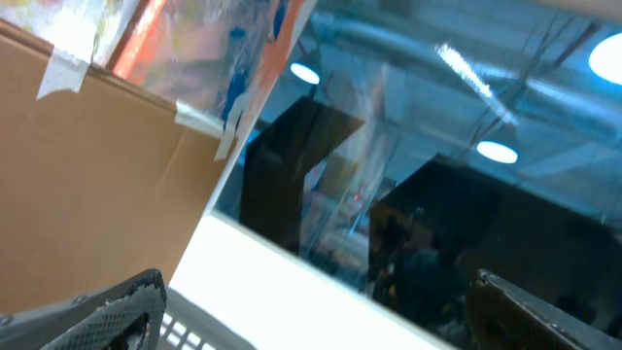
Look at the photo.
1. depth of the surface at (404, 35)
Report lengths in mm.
887 millimeters
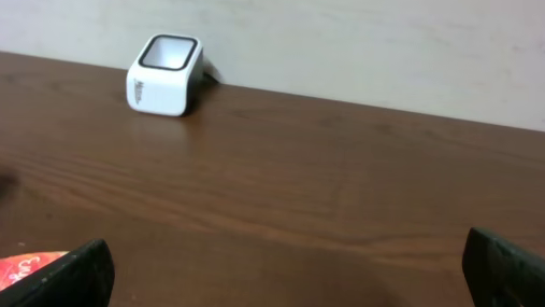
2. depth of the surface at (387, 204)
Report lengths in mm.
373 millimeters
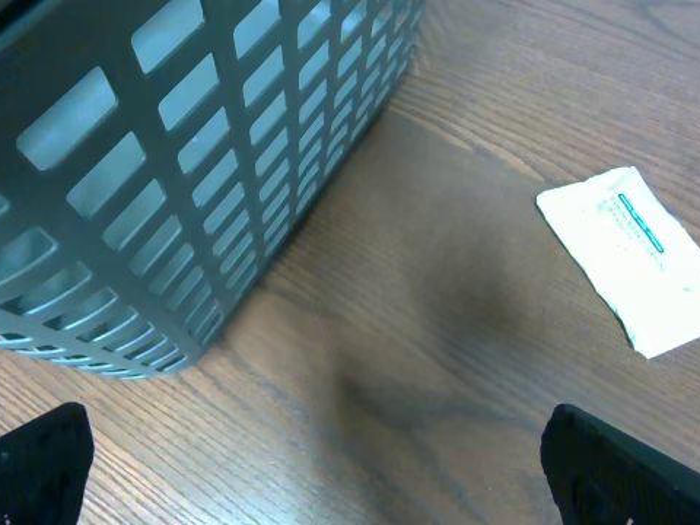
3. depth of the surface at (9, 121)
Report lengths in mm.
91 millimeters
